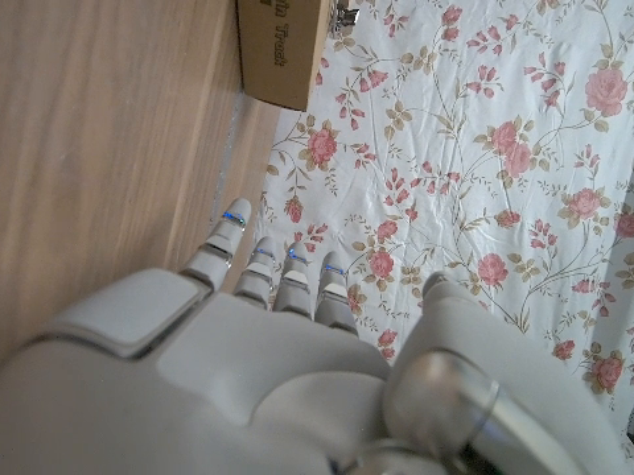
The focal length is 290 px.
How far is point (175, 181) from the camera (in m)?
0.20
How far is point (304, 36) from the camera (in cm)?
23.2
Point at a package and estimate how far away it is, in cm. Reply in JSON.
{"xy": [283, 25], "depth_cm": 22.8}
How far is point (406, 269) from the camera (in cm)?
59.6
